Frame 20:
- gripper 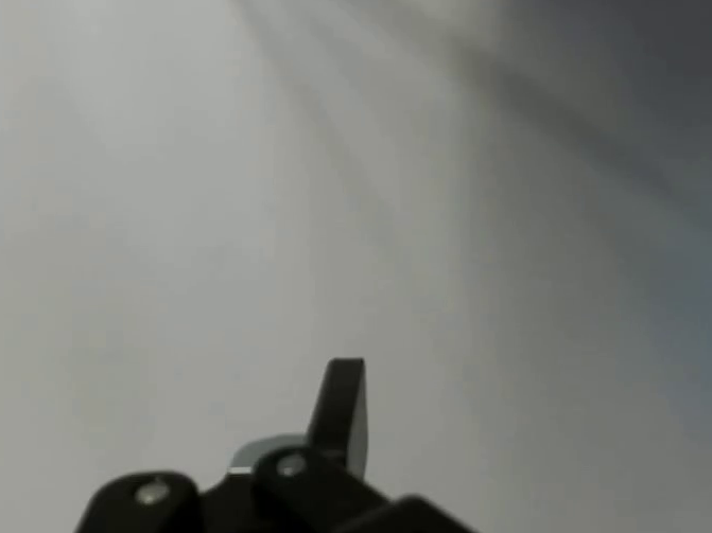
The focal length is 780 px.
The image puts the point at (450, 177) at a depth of 36.9 centimetres.
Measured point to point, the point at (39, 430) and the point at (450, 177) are 25.2 centimetres apart.
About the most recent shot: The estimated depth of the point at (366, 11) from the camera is 35.3 centimetres.
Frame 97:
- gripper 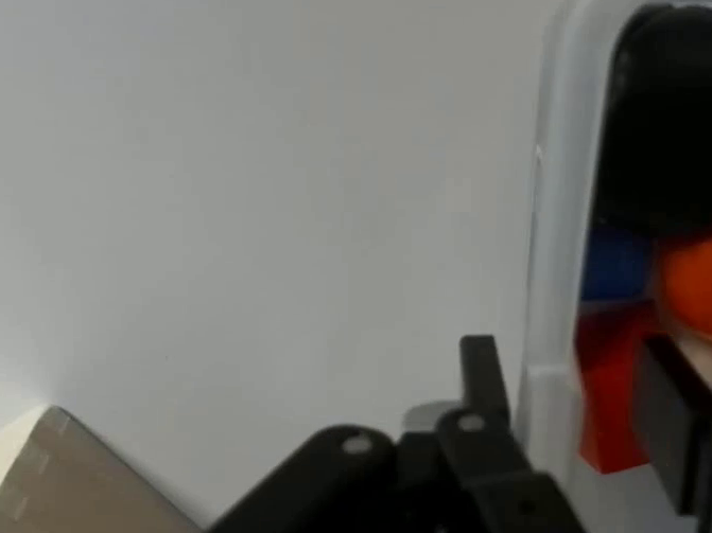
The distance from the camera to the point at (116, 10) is 21.0 centimetres.
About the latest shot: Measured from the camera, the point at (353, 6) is 20.9 centimetres away.
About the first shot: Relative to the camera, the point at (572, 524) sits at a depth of 41.3 centimetres.
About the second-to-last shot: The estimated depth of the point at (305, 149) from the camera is 37.2 centimetres.
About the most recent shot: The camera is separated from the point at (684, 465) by 13.2 centimetres.
